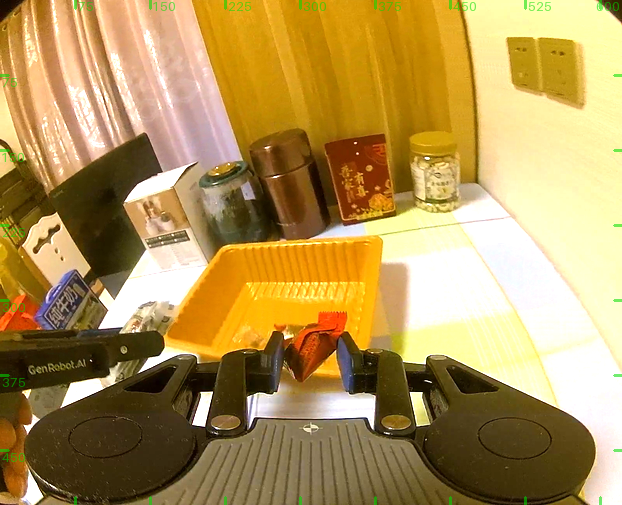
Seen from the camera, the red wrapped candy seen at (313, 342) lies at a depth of five inches.
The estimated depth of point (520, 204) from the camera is seventeen inches.
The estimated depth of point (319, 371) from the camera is ten inches.
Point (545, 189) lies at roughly thirteen inches from the camera.
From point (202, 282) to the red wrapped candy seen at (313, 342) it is thirteen inches.
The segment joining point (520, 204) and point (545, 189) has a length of four inches.
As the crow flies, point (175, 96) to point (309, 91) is forty-three inches.
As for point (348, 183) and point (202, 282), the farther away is point (348, 183).
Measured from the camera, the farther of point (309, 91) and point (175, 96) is point (175, 96).
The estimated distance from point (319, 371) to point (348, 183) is fourteen inches.
